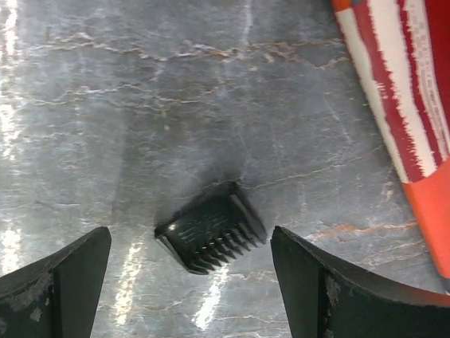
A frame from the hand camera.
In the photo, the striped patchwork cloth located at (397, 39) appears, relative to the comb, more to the right.
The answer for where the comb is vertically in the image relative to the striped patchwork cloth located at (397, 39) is down.
